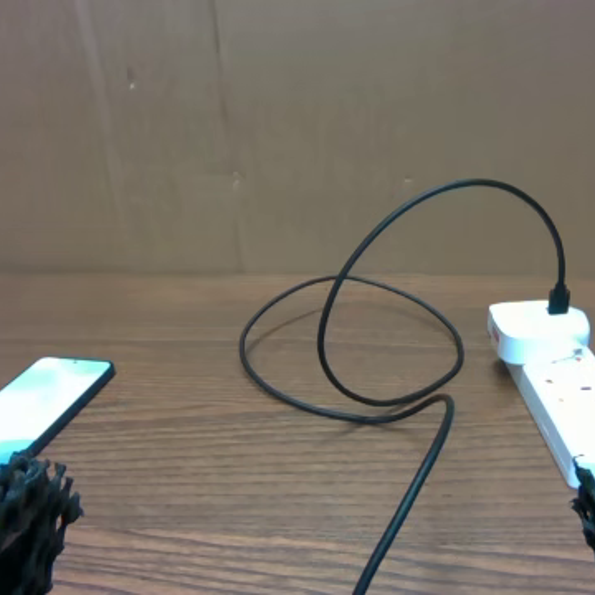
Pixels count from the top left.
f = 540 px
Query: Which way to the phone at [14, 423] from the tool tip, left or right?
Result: Left.
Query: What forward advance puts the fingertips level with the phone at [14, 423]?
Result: 242 millimetres.
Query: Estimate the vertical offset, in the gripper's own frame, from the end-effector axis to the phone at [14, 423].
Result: Down 177 millimetres.
